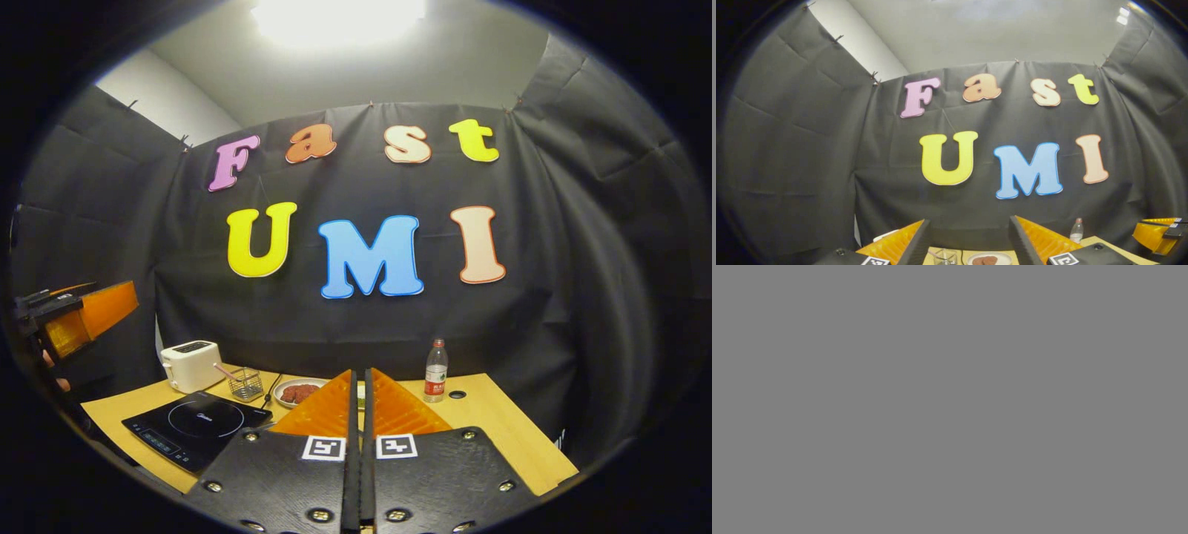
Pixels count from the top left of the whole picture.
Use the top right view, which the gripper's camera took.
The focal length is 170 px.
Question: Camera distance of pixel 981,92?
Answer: 1.093 m

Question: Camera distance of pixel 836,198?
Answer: 0.766 m

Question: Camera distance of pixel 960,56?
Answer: 2.717 m

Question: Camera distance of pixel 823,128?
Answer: 0.851 m

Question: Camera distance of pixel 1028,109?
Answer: 0.935 m

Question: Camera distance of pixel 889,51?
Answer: 2.599 m

